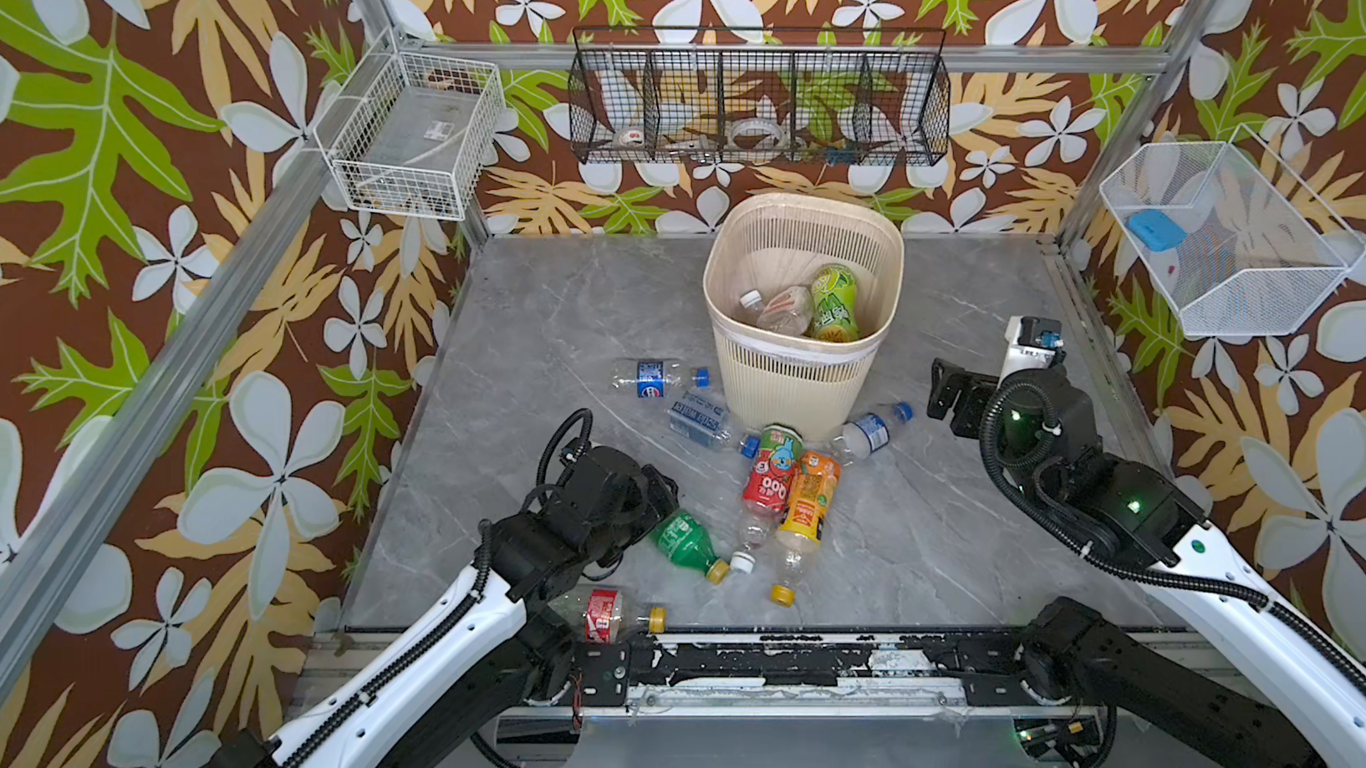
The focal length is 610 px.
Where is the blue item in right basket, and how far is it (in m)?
(1154, 226), 0.877 m
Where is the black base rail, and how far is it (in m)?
(994, 667), 0.758 m
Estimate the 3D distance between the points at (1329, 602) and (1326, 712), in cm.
40.1
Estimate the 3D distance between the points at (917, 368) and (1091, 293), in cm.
43.3
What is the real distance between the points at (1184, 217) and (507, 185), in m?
1.13
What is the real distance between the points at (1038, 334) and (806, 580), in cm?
45.7
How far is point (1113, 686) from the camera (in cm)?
60.2
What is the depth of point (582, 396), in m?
1.01
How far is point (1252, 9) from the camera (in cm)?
81.7
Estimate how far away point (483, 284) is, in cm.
116.2
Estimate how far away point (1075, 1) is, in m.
0.89
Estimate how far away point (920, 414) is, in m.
0.98
